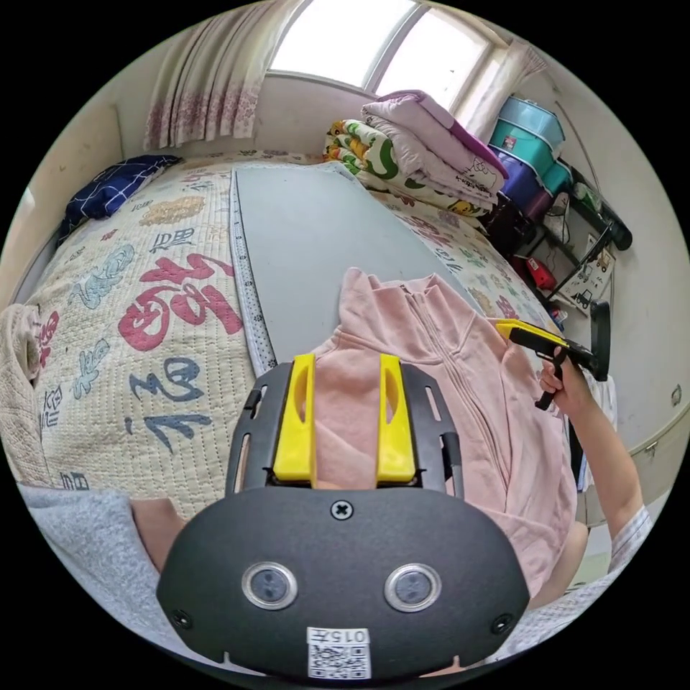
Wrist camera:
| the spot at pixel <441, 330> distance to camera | 35 centimeters |
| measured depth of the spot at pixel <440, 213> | 95 centimeters |
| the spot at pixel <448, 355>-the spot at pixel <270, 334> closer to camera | The spot at pixel <270, 334> |
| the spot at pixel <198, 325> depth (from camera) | 25 centimeters |
